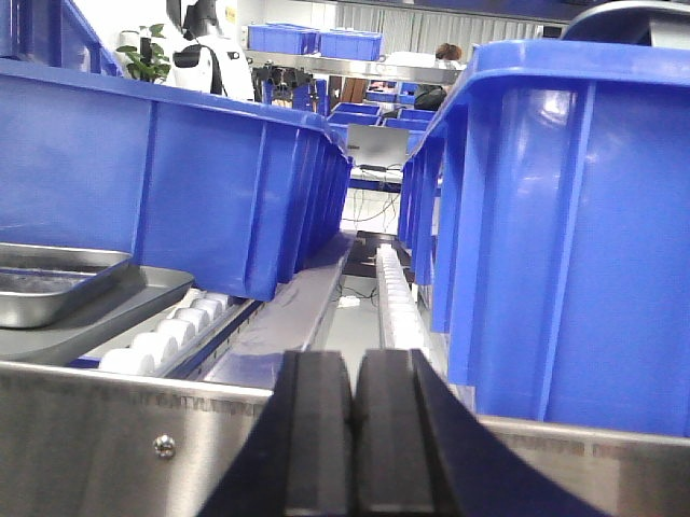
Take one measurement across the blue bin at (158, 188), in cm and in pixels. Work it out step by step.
Actual span: about 15.7 cm
Endpoints: (145, 264), (177, 90)
Span in pixels = sqrt((177 - 145)^2 + (264 - 90)^2) = 177 px
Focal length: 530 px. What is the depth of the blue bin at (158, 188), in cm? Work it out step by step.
Depth = focal length * actual span / span in pixels = 530 * 15.7 / 177 = 47.0 cm
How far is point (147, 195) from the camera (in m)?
0.472
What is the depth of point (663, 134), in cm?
21.6
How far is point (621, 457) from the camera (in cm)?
20.9
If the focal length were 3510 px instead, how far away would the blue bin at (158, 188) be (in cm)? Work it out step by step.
Depth = focal length * actual span / span in pixels = 3510 * 15.7 / 177 = 311.3 cm
